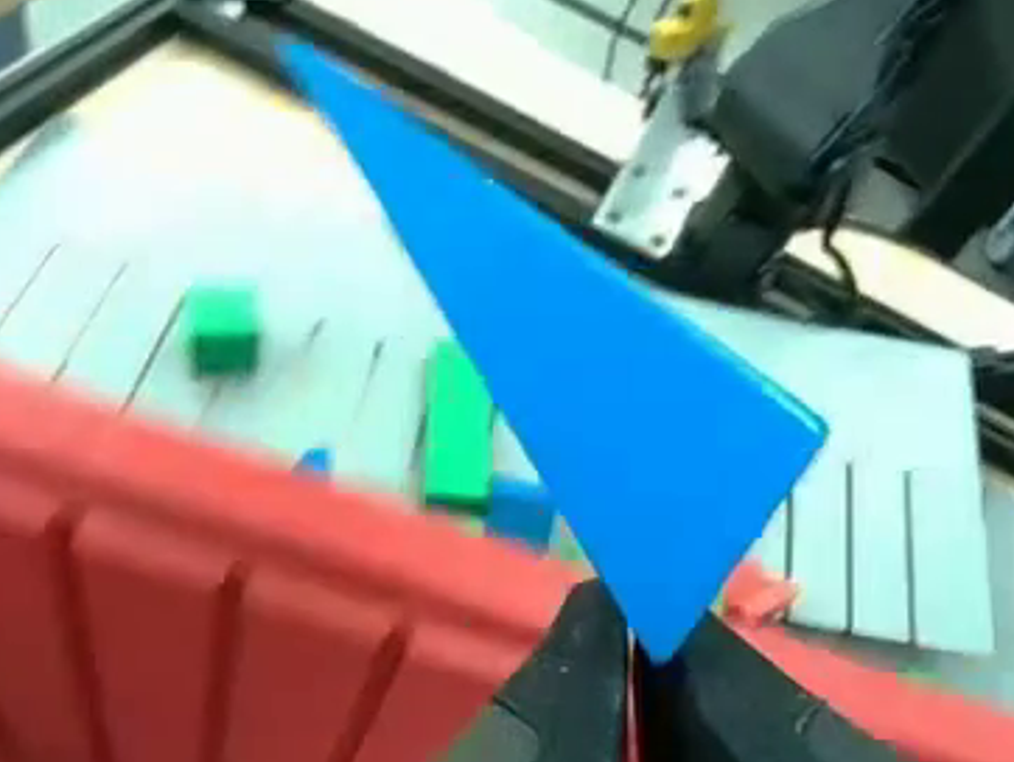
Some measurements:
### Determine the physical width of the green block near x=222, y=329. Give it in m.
0.031 m

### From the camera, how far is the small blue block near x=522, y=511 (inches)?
16.3 in

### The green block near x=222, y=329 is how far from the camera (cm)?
40.2 cm

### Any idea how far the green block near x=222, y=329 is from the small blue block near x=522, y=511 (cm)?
15.6 cm

